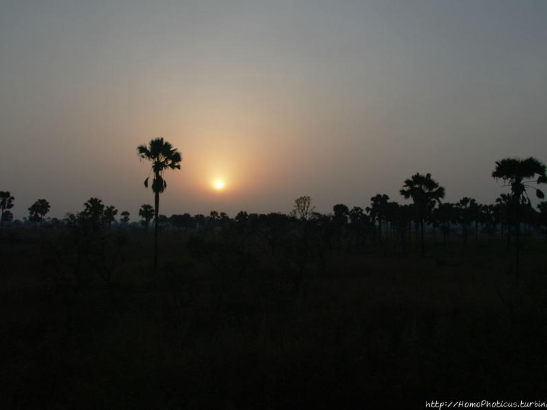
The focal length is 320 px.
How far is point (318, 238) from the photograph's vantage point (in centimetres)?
2509

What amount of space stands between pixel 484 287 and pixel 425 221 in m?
57.7

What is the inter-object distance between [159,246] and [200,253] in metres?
40.3

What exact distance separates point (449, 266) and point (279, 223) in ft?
67.3

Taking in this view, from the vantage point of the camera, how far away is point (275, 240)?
37.4m

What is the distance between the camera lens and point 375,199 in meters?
67.4

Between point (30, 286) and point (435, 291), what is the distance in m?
26.4

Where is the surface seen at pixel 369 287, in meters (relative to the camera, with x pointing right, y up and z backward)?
(6.65, -5.72, -22.37)

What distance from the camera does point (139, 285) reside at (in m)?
22.9

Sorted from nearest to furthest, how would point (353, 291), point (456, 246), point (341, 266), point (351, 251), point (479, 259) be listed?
point (353, 291) < point (341, 266) < point (479, 259) < point (351, 251) < point (456, 246)

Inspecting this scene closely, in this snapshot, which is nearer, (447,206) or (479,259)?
(479,259)

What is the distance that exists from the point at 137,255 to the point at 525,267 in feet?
149

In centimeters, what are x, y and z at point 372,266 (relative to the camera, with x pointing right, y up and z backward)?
(1049, -654, -3406)

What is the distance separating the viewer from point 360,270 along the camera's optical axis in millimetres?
31693

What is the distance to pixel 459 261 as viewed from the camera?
4189 centimetres

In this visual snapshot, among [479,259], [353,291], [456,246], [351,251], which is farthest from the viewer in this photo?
[456,246]

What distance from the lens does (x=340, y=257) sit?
44.4 metres

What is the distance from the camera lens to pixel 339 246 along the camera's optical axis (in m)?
58.9

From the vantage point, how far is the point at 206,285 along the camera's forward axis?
895 inches

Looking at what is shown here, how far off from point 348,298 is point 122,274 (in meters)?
18.1

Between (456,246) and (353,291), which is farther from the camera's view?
(456,246)

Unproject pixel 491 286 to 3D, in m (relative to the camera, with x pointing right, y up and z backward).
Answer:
(14.79, -5.54, -22.10)

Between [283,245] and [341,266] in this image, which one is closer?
[283,245]
